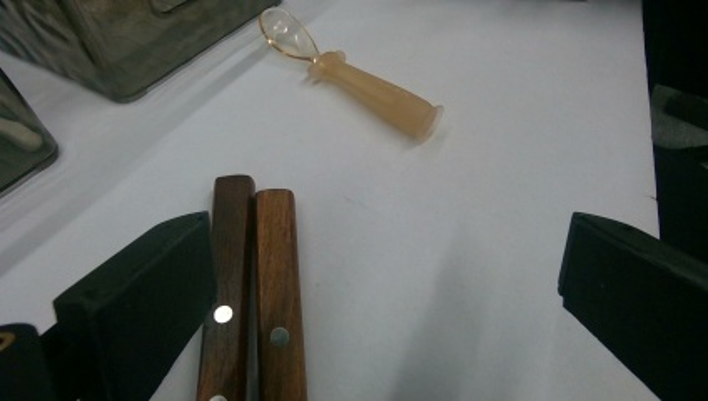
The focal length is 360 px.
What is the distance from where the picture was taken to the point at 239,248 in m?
0.13

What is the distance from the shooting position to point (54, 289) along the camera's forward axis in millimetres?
127

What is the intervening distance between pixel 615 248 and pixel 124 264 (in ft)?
0.30

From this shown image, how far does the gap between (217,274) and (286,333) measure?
0.03 m

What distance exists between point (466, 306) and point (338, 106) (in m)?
0.12

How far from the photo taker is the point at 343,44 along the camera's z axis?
24.0 cm

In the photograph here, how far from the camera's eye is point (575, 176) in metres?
0.18

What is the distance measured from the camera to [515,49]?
10.03 inches

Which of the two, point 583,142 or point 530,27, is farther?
point 530,27

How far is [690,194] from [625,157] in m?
0.13

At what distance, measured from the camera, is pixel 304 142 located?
0.18m

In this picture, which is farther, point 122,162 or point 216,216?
point 122,162

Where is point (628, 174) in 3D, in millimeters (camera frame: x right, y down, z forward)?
(143, -14, 188)

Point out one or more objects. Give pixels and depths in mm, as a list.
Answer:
- small tan-handled spoon [376, 91]: 193 mm

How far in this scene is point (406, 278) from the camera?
0.465 ft

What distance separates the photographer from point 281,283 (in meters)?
0.12

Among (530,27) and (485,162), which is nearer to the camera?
(485,162)

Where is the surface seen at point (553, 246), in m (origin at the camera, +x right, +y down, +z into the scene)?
(0.086, 0.020, 0.157)
